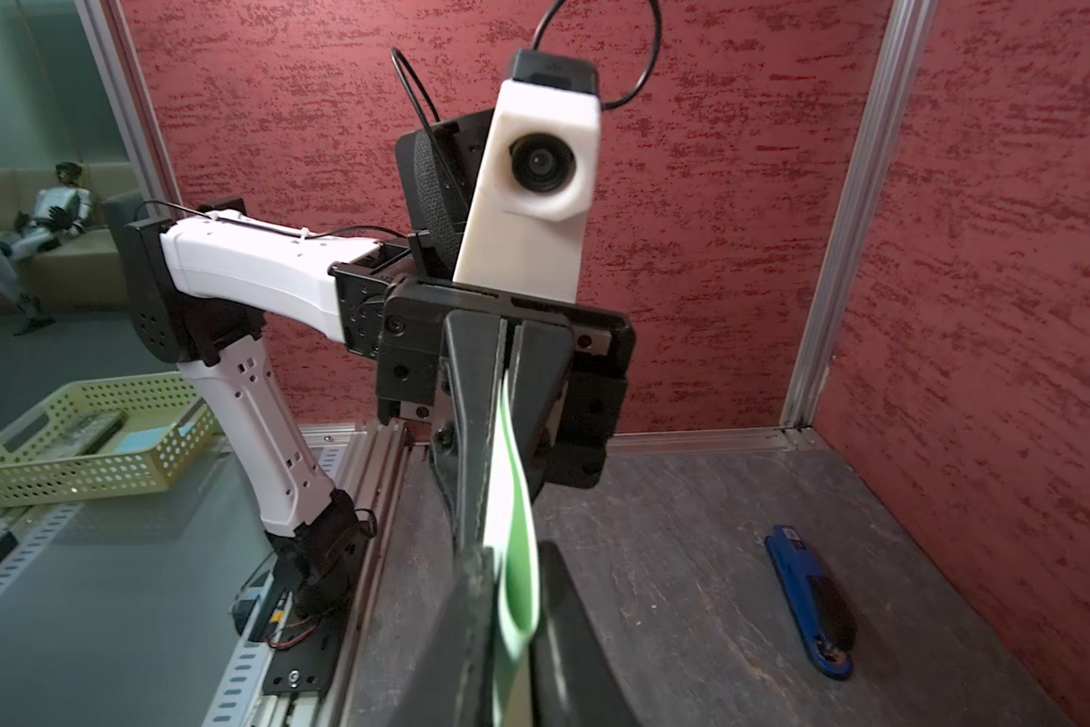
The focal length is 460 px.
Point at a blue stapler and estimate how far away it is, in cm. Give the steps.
Pixel: (824, 620)
Endpoints: (791, 609), (839, 591)
Size in the image = √((839 - 791)² + (609 - 591)²) = 51 px
Actual size ≈ 5.6 cm
Depth = focal length × actual size / size in the image = 460 × 5.6 / 51 = 50.5 cm
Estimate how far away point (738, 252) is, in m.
0.728
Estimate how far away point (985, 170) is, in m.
0.518
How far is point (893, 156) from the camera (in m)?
0.637
